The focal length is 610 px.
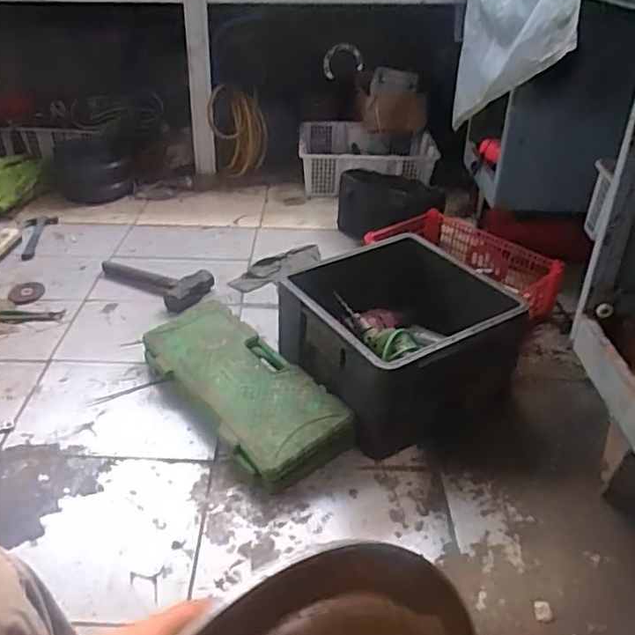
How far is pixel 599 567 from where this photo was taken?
975 millimetres

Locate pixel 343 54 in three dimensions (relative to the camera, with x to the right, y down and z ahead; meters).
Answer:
(0.112, -1.162, 2.615)

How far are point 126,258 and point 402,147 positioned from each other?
1.081 meters

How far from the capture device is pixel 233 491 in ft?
3.451

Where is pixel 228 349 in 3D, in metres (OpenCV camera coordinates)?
(-0.187, 0.065, 1.270)

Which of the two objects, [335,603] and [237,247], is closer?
[335,603]

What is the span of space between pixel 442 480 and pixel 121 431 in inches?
23.75

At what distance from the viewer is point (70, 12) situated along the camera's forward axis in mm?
1909

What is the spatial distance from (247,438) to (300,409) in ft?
0.366

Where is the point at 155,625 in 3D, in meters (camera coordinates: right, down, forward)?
(-0.082, 0.155, 0.314)

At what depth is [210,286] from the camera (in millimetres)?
1559

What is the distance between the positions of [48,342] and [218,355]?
0.432 m

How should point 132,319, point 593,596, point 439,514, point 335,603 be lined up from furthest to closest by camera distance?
1. point 132,319
2. point 439,514
3. point 593,596
4. point 335,603

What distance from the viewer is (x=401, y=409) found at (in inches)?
45.71

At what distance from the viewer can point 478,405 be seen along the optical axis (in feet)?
3.839

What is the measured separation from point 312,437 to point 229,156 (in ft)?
4.594

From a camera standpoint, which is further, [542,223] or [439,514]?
[542,223]

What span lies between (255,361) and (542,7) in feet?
2.968

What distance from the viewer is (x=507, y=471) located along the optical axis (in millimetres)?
1117

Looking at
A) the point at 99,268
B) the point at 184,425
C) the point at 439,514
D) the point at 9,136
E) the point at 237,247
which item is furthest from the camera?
the point at 9,136

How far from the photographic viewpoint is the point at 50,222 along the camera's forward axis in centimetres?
188.4

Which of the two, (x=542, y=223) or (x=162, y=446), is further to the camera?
(x=542, y=223)

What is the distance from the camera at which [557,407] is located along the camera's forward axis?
1.273m
